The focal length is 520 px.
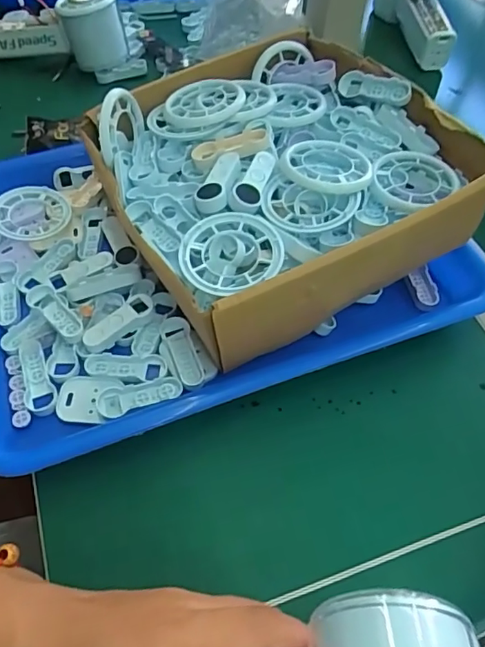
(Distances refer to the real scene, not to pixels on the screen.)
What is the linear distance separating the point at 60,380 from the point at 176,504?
0.103m

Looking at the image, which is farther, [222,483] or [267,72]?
[267,72]

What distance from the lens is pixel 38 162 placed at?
0.403 m

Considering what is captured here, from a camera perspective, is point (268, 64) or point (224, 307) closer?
point (224, 307)

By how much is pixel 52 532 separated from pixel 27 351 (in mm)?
110

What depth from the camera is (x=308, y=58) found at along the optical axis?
1.257 feet

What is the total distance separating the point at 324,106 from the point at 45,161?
217 mm

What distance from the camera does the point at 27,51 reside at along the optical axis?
0.506 meters

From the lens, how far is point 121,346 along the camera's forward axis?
334mm

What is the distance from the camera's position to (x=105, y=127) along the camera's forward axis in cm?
32.2

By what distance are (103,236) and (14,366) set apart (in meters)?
0.115

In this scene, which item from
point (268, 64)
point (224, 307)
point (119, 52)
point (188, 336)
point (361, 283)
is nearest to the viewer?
point (224, 307)

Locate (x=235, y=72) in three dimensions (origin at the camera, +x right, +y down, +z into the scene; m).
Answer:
(-0.005, -0.182, 0.375)

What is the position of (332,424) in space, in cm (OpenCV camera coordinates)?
(5.5, 6.1, 32.1)

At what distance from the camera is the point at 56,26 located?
48.1 centimetres

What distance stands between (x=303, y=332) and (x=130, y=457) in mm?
129

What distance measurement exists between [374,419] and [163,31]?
1.576 ft

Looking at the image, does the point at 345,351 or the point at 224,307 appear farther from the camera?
the point at 345,351

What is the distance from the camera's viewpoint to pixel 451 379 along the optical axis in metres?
0.331

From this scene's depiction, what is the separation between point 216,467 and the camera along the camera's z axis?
318mm

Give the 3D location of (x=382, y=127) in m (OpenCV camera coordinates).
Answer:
(0.094, -0.131, 0.352)

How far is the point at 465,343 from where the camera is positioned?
0.336 metres

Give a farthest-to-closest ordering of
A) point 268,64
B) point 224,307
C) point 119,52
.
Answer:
point 119,52, point 268,64, point 224,307
